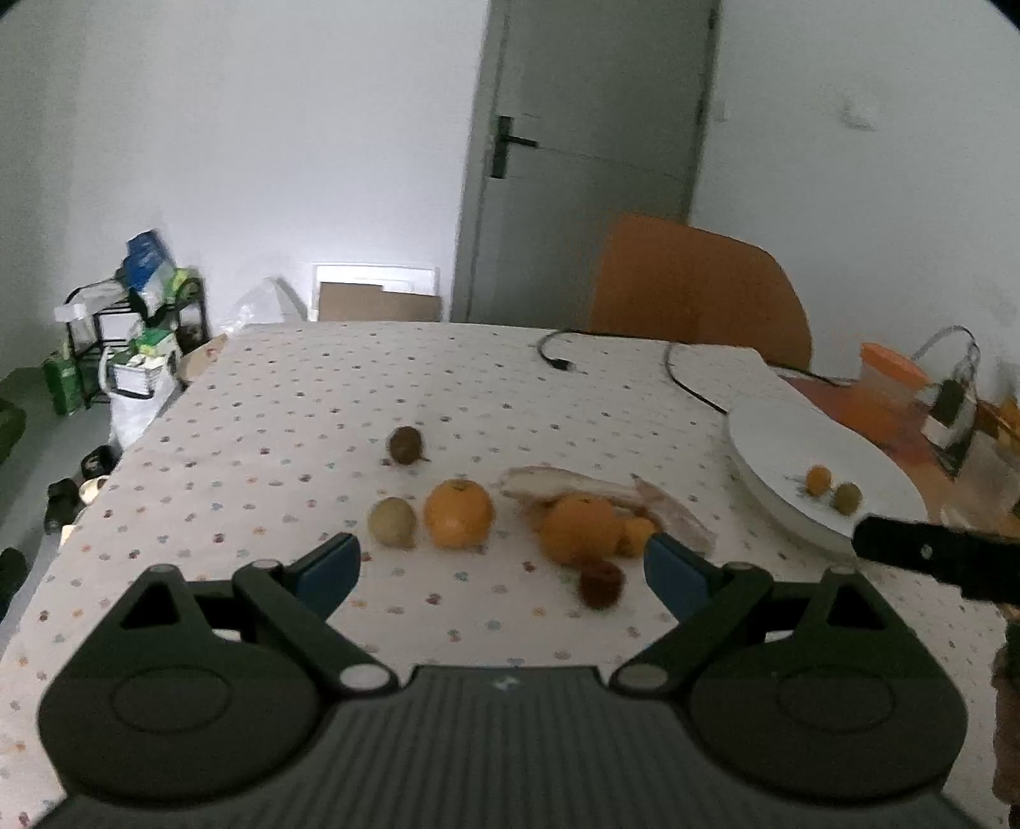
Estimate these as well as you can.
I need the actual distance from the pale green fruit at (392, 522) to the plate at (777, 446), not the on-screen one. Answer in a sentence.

The real-world distance between the pale green fruit at (392, 522) and the plate at (777, 446) is approximately 33.3 centimeters.

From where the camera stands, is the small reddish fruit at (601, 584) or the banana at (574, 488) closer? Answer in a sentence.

Of the small reddish fruit at (601, 584) and the banana at (574, 488), nearest the camera position is the small reddish fruit.

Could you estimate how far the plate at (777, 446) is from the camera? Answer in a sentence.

The camera is separated from the plate at (777, 446) by 37.7 centimeters.

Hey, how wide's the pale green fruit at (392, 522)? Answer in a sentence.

To grasp the pale green fruit at (392, 522), the gripper must open about 2.7 centimeters.

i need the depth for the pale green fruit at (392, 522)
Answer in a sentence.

The pale green fruit at (392, 522) is at a depth of 24.2 centimeters.

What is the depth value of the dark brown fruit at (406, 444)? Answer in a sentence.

The dark brown fruit at (406, 444) has a depth from the camera of 30.8 centimeters.

